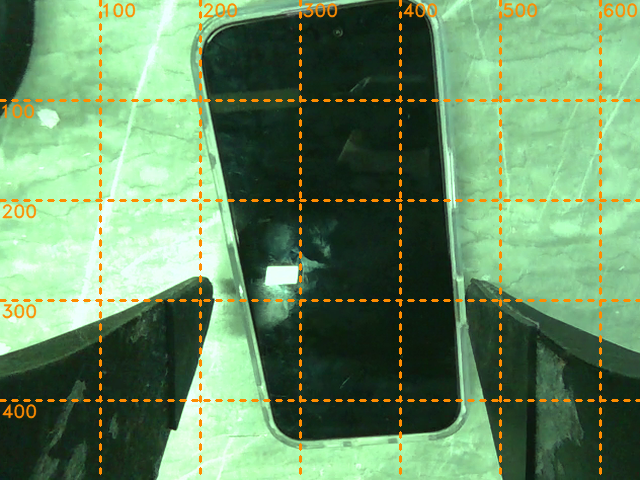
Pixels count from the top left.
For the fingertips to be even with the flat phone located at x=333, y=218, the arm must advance 13 mm.
